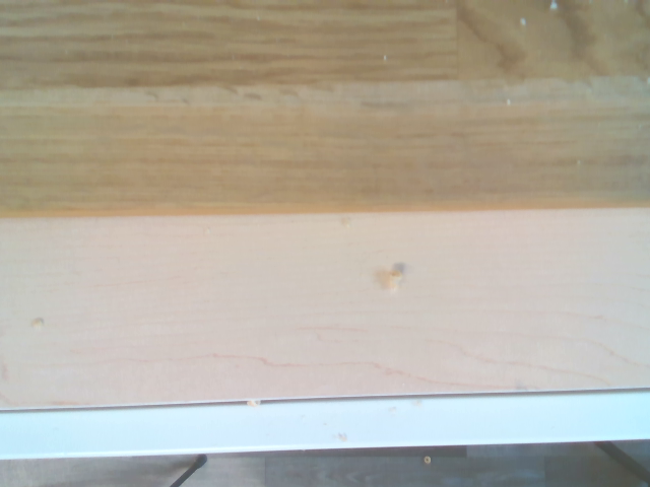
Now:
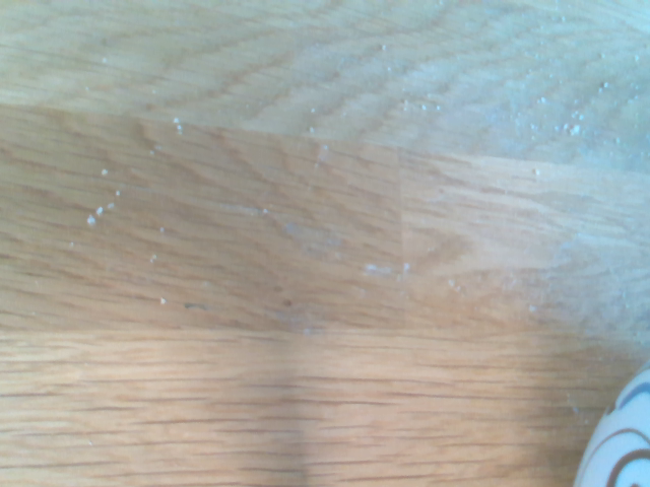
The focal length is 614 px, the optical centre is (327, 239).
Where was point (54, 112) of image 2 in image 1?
out of view
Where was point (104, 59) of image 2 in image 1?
out of view
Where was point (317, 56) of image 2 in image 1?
out of view
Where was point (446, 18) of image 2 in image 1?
out of view
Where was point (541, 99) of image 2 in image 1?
out of view
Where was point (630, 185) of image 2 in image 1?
out of view
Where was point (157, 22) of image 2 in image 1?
out of view
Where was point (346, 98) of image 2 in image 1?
out of view
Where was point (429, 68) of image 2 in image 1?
out of view
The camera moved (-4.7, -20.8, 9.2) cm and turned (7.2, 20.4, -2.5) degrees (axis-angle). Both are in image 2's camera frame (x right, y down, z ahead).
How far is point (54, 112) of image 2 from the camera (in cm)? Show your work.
In image 1: out of view, so can't triangulate
Depth ≈ 13.4 cm
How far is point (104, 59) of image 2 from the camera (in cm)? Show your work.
In image 1: out of view, so can't triangulate
Depth ≈ 13.9 cm
